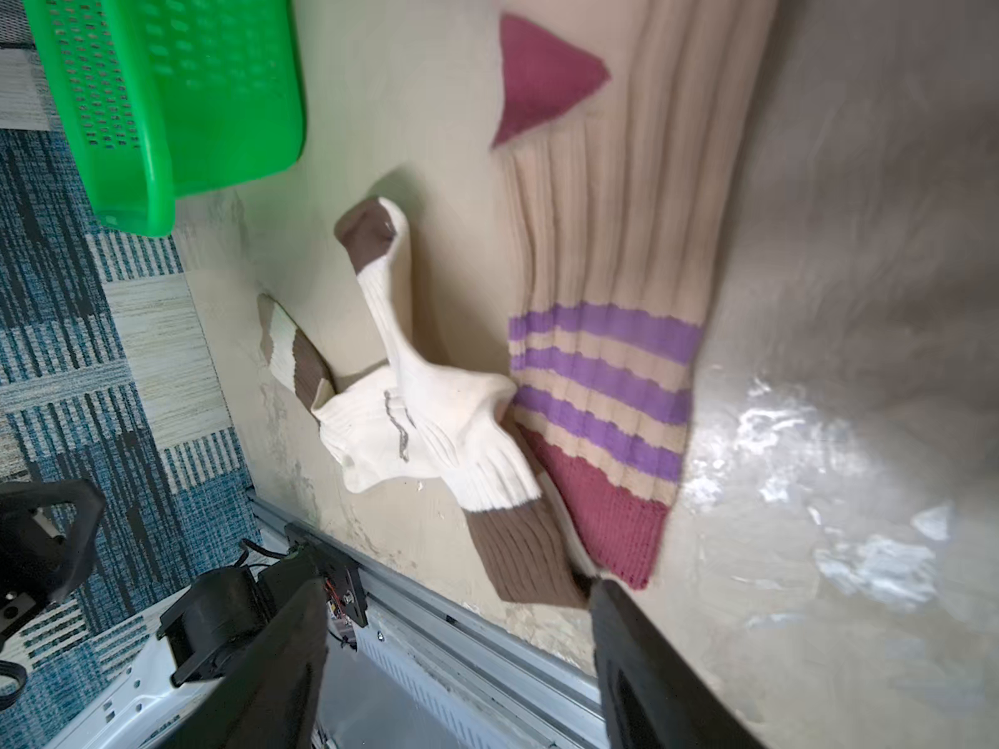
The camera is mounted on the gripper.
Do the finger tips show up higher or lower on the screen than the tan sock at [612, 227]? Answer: lower
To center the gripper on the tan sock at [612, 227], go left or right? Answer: right
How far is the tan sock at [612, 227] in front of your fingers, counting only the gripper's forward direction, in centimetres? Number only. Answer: 8.5
